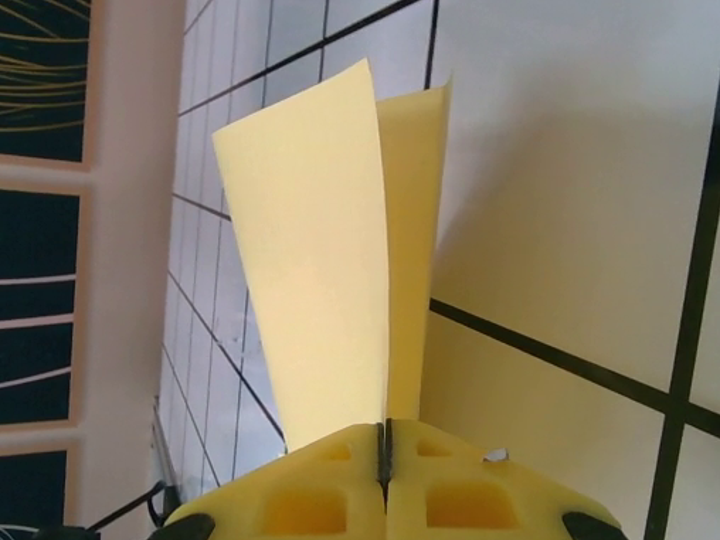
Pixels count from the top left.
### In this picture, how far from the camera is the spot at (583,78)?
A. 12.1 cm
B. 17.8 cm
A

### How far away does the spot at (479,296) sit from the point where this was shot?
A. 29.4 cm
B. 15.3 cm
B

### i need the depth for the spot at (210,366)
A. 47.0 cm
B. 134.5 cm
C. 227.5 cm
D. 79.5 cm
A

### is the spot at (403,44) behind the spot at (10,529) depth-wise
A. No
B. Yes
A

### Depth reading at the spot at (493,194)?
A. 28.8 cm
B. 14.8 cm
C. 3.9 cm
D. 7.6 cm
B

